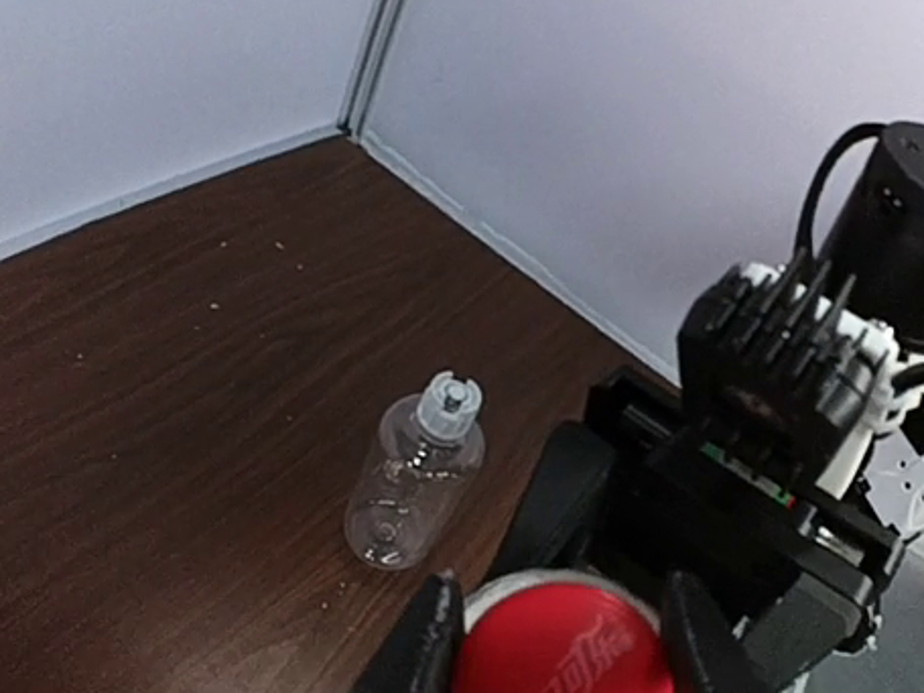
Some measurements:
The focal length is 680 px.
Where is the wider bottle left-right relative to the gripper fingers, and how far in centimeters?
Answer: left 8.6
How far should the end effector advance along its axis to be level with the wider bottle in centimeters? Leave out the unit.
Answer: 23.5
